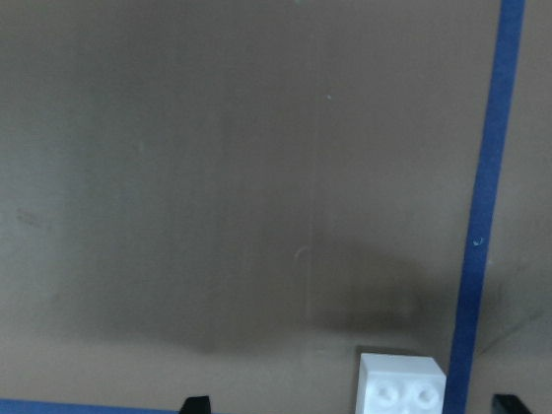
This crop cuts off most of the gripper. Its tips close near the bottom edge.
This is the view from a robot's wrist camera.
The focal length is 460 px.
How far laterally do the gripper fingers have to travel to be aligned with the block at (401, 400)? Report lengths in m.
Right 0.021 m.
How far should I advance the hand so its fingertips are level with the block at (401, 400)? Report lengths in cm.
Approx. 2.0 cm.
